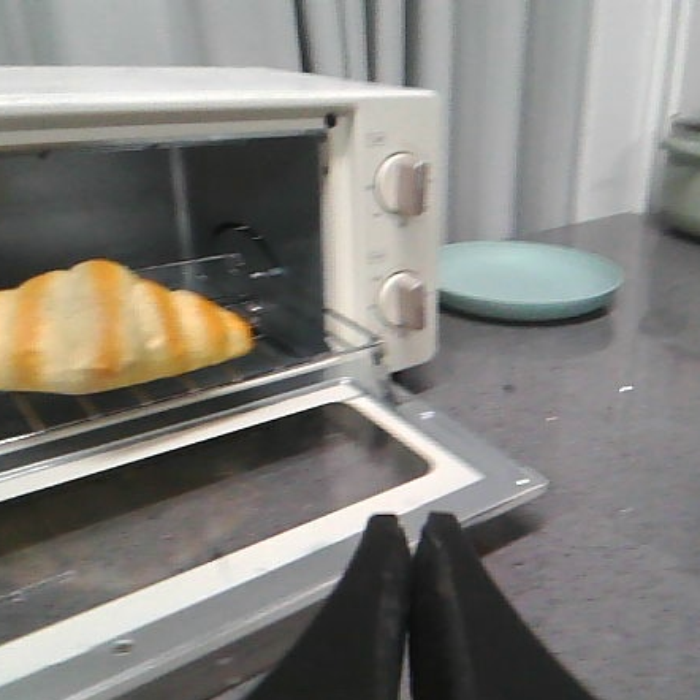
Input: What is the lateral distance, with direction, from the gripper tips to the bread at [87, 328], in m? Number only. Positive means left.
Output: +0.14
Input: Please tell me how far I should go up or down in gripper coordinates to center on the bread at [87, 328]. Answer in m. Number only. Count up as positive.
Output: -0.04
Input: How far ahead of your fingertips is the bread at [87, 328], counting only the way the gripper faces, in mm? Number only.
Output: 231
